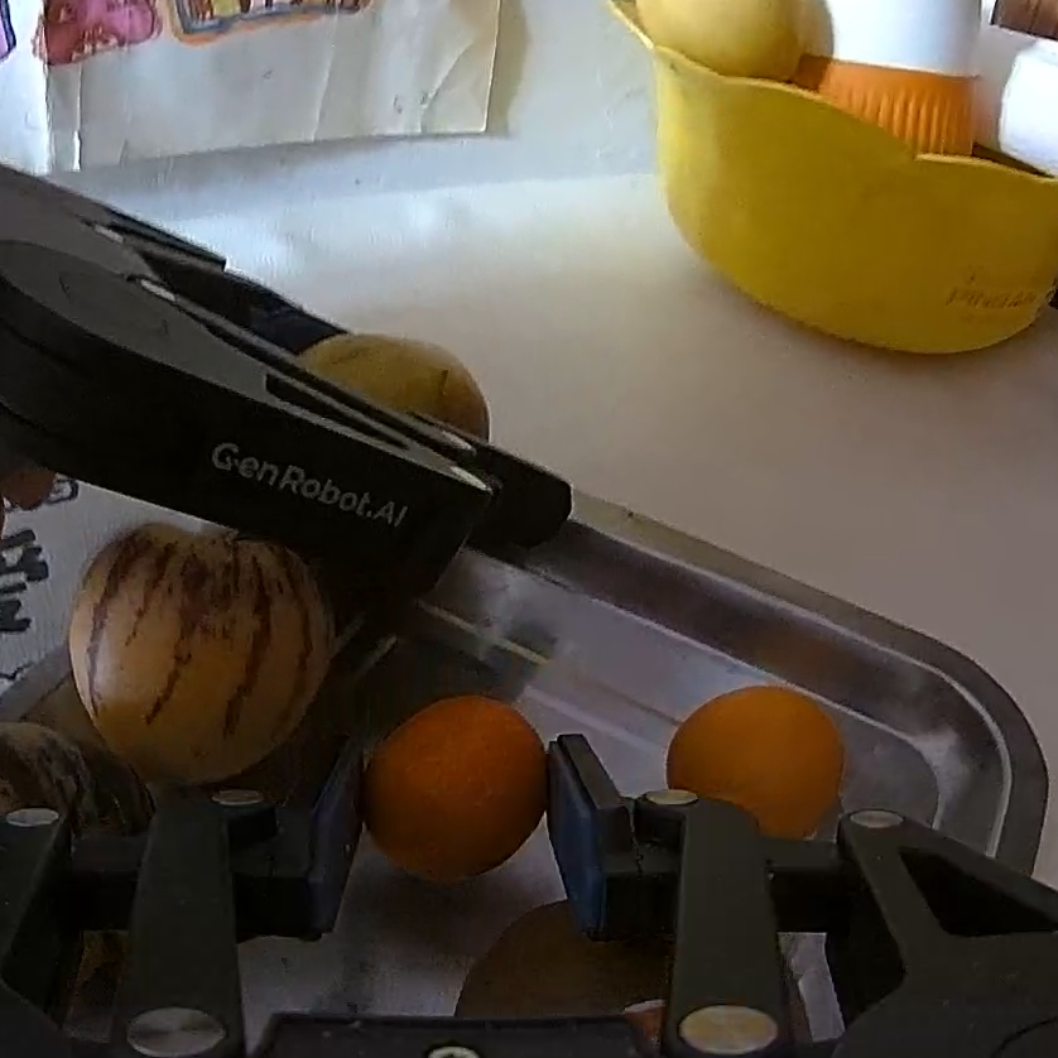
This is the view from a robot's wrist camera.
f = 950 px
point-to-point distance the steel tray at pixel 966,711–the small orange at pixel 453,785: 0.13 meters
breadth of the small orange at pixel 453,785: 0.03 meters
